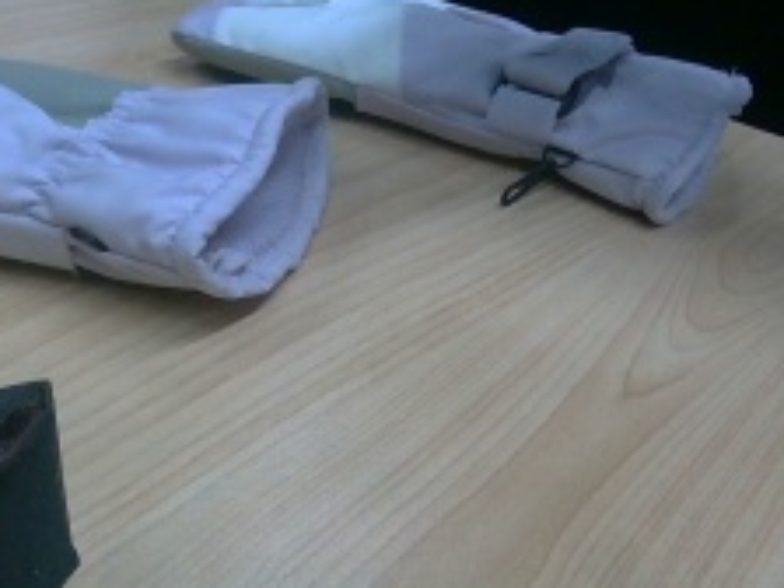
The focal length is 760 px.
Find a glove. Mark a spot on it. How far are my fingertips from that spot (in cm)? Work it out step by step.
Where the fingertips would meet: at (425, 439), depth ~ 11.4 cm
Glove: at (614, 117), depth ~ 27.6 cm
Ahead = object depth - fingertip depth = 27.6 - 11.4 = 16.2 cm
Right of the fingertips ~ 8.3 cm
Down from the fingertips ~ -10.7 cm
Distance = sqrt(ahead**2 + right**2 + down**2) = sqrt(16.2**2 + 8.3**2 + (-10.7)**2) = 21.1 cm
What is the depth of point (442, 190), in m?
0.29
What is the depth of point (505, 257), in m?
0.25
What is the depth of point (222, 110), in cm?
23.0
